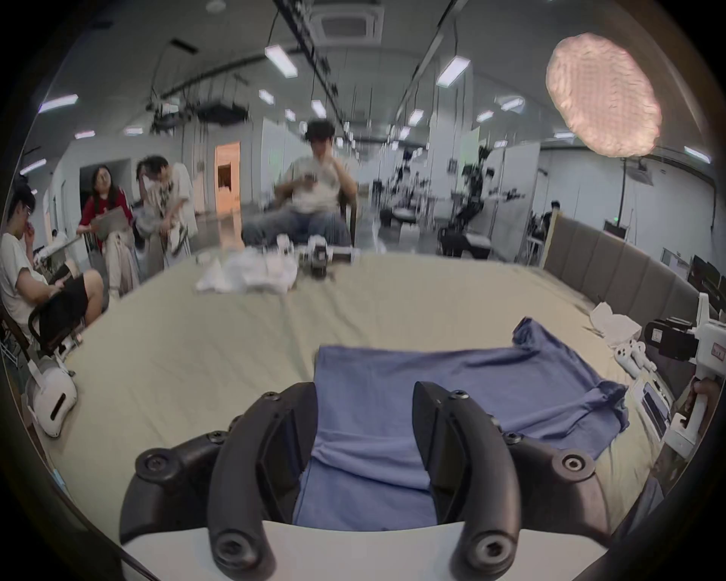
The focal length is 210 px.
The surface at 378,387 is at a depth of 0.32 m.
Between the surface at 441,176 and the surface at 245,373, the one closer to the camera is the surface at 245,373.
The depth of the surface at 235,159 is 5.22 m.
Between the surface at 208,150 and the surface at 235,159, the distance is 1.15 m.
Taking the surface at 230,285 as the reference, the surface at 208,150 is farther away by 4.23 m.
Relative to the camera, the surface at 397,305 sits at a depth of 0.56 m.
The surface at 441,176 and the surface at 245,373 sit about 6.10 m from each other.
